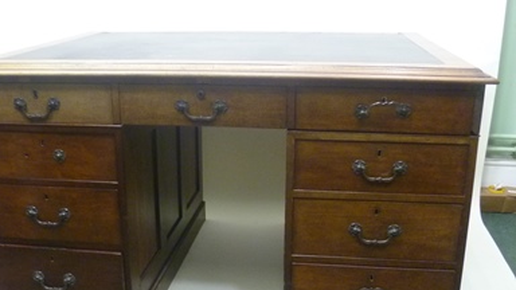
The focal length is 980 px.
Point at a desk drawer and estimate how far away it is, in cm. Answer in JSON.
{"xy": [383, 164], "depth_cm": 256.9}
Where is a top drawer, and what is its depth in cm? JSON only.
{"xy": [386, 110], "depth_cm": 251.6}
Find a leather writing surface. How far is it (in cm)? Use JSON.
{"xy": [241, 49], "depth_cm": 291.7}
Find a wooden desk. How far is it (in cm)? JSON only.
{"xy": [143, 179], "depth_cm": 286.9}
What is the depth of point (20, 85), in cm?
266.6
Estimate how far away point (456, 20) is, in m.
3.491
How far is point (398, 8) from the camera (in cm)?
347.7
